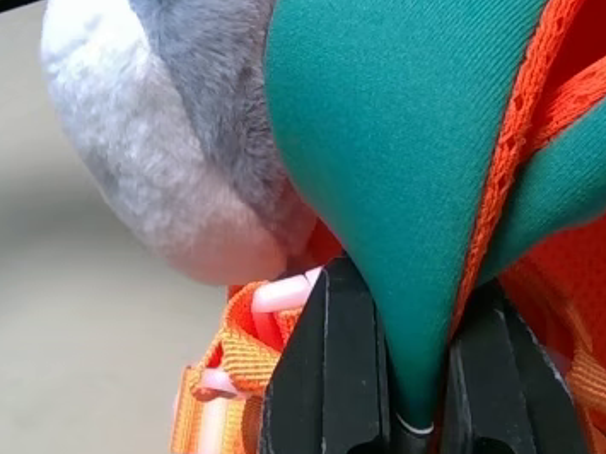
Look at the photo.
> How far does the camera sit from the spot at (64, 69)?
I'd say 152 mm.
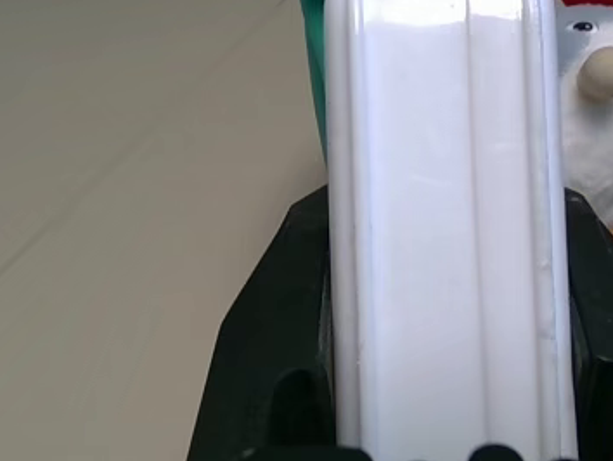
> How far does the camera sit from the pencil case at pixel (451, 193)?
I'd say 82 mm.
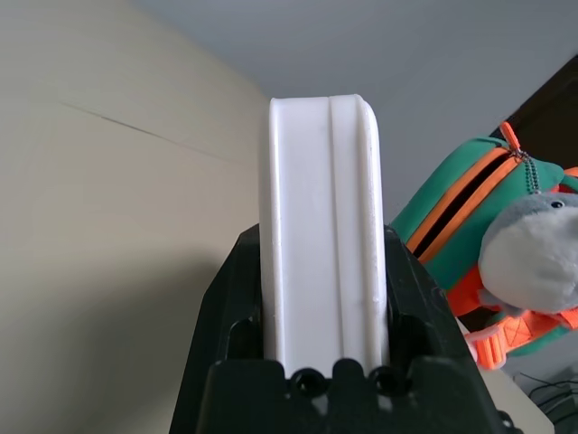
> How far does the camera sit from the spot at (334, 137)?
I'd say 84 mm.
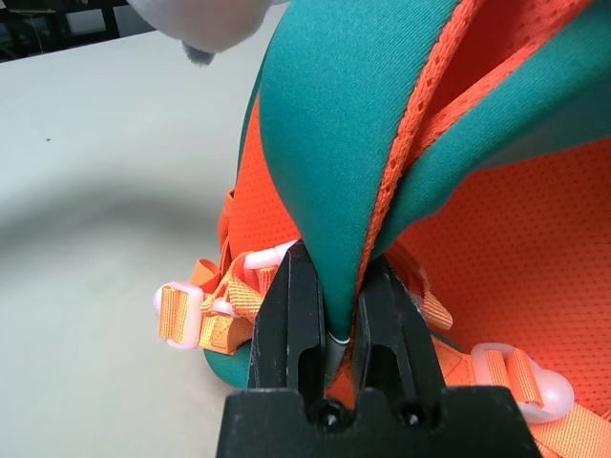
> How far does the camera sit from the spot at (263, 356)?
I'd say 74 mm.
